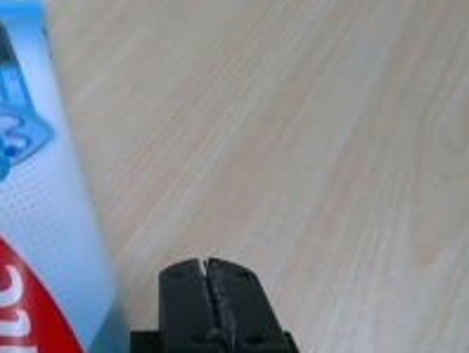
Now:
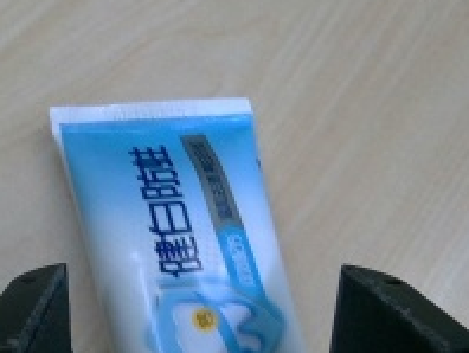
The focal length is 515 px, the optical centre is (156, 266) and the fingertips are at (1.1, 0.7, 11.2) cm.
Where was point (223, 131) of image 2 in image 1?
[14, 11]
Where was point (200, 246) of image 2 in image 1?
out of view
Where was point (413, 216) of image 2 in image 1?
[196, 85]
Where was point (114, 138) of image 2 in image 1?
out of view
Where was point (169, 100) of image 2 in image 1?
out of view
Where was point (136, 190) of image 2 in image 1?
out of view
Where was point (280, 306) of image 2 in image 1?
[50, 119]
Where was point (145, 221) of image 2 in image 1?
out of view
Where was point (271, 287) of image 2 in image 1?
[41, 106]
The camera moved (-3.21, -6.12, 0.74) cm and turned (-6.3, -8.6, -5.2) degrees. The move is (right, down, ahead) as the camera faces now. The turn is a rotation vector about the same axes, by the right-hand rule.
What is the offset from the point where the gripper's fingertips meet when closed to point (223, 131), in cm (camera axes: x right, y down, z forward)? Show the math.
Match in image 1: (14, 11)
Lens distortion: small
Without the rotation = (14, 11) rotated by (6.3, 8.6, 5.2) degrees = (115, -65)
Shift in y = -65 - 131 = -196 px
Pixels from centre = -65 - 266 = -331 px
Depth = (focal length × move down - pixels from centre × move ahead) / shift = (515 × (-6.12) - (-331) × 0.74) / (-196) = (-3151.8 - (-244.94)) / (-196) = -2906.86 / (-196) = 14.8 cm
Right of the camera = (x - centre x) × depth / focal length = (223 - 156) × 14.8 / 515 = 1.9 cm
Down from the camera = (y - centre y) × depth / focal length = (131 - 266) × 14.8 / 515 = -3.9 cm
From the fingertips = (right, down, depth) - fingertips = (1.9, -3.9, 14.8) - (1.1, 0.7, 11.2) = (0.8, -4.6, 3.6) cm
Would closing now pinch that exact spot? no
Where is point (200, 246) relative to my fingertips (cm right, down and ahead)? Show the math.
Match in image 1: out of view, so can't triangulate
Depth ≈ 12.2 cm
Right of the camera = (x - centre x) × depth / focal length = (200 - 156) × 12.2 / 515 = 1.0 cm
Down from the camera = (y - centre y) × depth / focal length = (246 - 266) × 12.2 / 515 = -0.5 cm
From the fingertips = (right, down, depth) - fingertips = (1.0, -0.5, 12.2) - (1.1, 0.7, 11.2) = (-0.1, -1.2, 1.0) cm
Would closing now pinch that exact spot? maybe
